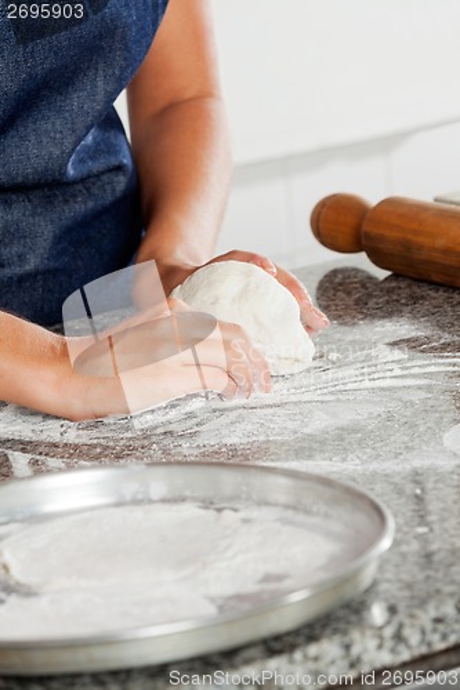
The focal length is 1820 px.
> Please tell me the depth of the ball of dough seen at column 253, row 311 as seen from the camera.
164.6 centimetres.
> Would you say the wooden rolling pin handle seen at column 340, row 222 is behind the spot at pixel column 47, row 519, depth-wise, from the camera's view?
Yes.
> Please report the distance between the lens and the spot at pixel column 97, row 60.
179.2 centimetres.
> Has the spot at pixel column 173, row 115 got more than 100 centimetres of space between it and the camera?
Yes.
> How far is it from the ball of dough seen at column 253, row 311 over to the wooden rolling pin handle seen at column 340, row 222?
32.3 centimetres.
